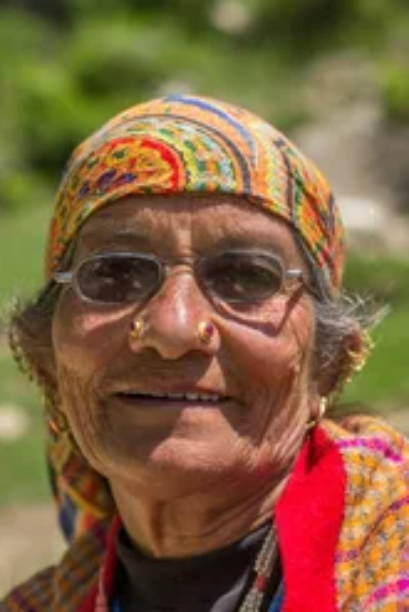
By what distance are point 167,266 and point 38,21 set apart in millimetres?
13931

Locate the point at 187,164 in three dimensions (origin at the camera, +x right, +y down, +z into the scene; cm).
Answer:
(-2, -17, 183)

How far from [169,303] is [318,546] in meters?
0.34

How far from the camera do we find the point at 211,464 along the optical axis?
71.6 inches

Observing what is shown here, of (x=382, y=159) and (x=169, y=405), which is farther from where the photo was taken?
(x=382, y=159)

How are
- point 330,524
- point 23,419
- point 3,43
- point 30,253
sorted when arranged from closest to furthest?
1. point 330,524
2. point 23,419
3. point 30,253
4. point 3,43

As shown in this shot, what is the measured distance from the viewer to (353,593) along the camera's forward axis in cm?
171

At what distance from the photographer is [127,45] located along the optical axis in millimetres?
13673

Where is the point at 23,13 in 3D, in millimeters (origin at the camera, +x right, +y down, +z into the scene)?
(-1803, -2914, 15377)

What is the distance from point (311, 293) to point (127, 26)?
13090mm

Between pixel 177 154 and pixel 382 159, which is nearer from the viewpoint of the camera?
pixel 177 154

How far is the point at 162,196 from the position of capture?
6.06 ft

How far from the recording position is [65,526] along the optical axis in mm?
2603

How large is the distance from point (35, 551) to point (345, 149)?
19.4 ft

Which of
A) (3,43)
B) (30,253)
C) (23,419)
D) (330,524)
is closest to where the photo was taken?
(330,524)

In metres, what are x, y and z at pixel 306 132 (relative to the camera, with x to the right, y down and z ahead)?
(0.82, -1.39, 12.20)

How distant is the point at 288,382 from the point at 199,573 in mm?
268

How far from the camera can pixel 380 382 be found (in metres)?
7.11

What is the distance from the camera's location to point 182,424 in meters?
1.83

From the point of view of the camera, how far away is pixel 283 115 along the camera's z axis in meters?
12.8

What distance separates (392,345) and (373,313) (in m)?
5.40

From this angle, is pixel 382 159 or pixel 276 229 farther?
pixel 382 159

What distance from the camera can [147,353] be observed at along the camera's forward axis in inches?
72.6
